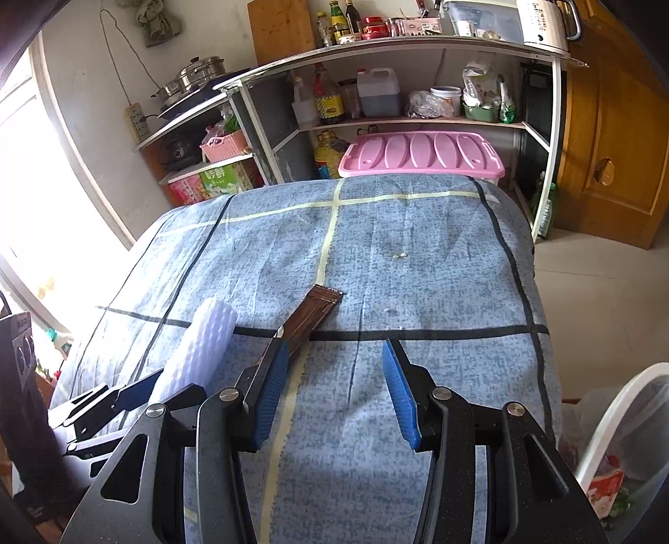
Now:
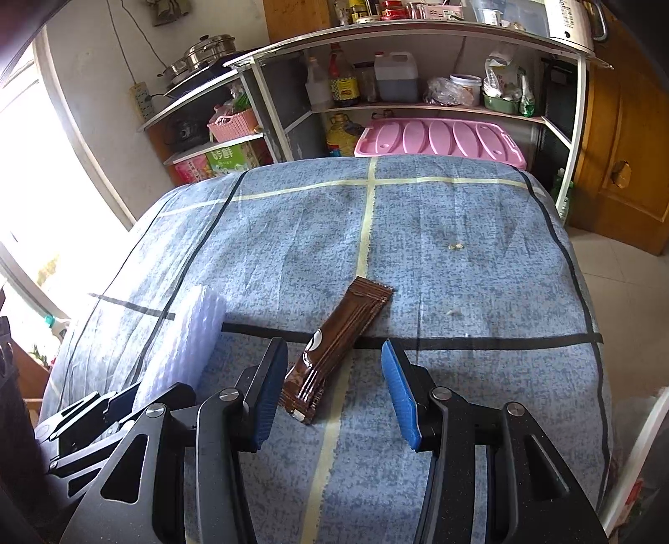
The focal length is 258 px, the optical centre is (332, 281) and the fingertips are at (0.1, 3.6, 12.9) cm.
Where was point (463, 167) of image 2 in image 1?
[418, 183]
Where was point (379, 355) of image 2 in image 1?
[328, 346]
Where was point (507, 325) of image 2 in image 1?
[439, 319]
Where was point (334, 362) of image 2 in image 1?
[292, 351]
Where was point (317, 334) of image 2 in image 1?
[279, 330]
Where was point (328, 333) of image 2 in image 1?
[288, 329]
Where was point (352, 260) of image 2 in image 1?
[313, 271]
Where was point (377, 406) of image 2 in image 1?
[324, 385]
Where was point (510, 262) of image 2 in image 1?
[449, 265]
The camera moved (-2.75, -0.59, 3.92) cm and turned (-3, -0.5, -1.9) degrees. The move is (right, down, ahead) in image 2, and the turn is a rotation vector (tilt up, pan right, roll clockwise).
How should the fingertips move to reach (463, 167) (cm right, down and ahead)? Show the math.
In image 1: (418, 183)
Lens distortion: too large to triangulate
Depth by eye ≈ 21.5 cm
Right of the camera ≈ 13.0 cm
Down from the camera ≈ -11.4 cm
Offset = (right, down, depth) - fingertips = (13.0, -11.4, 21.5) - (0.1, 3.6, 12.9) = (12.9, -15.0, 8.6) cm
Between the fingers? no
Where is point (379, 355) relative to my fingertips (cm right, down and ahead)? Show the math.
In image 1: (328, 346)
Lens distortion: small
Without the rotation = (328, 346) rotated by (3, 0.5, 1.9) degrees = (328, 332)
Parallax in x = 328 - 379 = -51 px
Pixels from centre = 328 - 332 = -4 px
Depth = (focal length × move right - pixels from centre × move ahead) / parallax = (258 × (-2.75) - (-4) × 3.92) / (-51) = (-709.5 - (-15.68)) / (-51) = -693.82 / (-51) = 13.6 cm
Right of the camera ≈ 2.6 cm
Down from the camera ≈ 4.0 cm
Offset = (right, down, depth) - fingertips = (2.6, 4.0, 13.6) - (0.1, 3.6, 12.9) = (2.5, 0.4, 0.7) cm
Between the fingers? maybe
